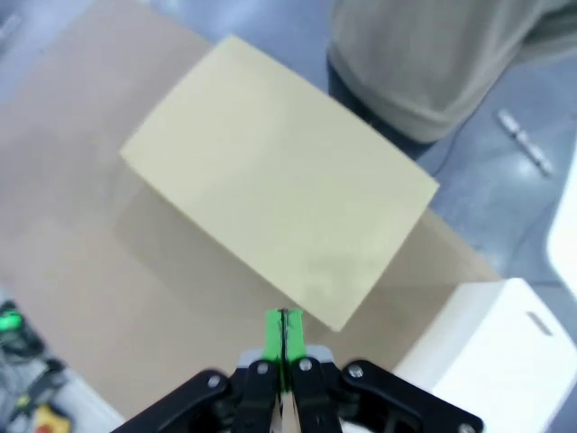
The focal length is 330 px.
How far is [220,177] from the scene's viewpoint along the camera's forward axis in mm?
362

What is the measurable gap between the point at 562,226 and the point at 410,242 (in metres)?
0.34

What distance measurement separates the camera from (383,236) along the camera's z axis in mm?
356

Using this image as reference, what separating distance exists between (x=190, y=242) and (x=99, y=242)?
6.27 inches

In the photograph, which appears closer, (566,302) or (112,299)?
(112,299)

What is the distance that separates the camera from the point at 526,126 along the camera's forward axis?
4.610ft

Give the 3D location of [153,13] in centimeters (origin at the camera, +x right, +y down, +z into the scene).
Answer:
(-27.0, -41.8, 52.1)

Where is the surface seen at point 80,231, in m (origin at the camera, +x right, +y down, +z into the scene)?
(-0.346, 0.013, 0.468)

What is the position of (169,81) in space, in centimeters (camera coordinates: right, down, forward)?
(-20.5, -24.3, 50.1)

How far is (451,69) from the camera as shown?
1.260 ft

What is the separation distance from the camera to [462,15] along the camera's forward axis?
0.969ft

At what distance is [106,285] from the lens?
0.46 meters

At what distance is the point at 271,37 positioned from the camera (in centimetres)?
151.2

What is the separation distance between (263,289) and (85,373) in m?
0.35

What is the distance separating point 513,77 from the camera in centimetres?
144.2

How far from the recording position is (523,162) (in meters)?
1.39

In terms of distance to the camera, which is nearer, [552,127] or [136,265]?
[136,265]

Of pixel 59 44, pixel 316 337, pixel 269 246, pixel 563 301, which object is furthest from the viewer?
pixel 563 301

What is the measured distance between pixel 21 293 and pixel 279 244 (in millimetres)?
508

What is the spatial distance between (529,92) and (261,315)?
1957mm

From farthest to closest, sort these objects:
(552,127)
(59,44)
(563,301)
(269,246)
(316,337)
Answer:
(552,127), (563,301), (59,44), (316,337), (269,246)

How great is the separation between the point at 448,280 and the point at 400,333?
113 mm

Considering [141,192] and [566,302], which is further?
[566,302]
